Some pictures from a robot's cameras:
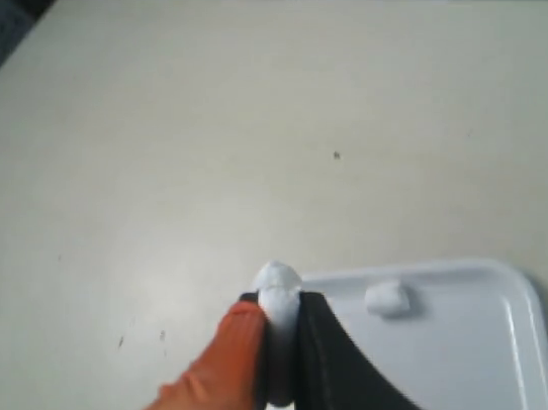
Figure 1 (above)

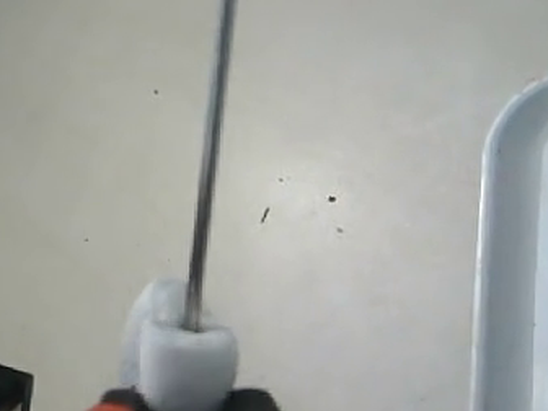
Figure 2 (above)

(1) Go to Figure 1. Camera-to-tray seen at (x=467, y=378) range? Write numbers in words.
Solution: Eleven inches.
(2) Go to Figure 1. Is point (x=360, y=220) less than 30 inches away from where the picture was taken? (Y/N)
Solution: Y.
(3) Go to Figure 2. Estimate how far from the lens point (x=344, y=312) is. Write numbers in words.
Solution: Fourteen inches.
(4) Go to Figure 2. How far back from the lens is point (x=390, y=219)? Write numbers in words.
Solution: Fourteen inches.
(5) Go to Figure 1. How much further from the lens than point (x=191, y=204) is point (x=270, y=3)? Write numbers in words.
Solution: Four inches.
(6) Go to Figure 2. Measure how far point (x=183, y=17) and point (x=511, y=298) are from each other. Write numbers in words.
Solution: Eleven inches.
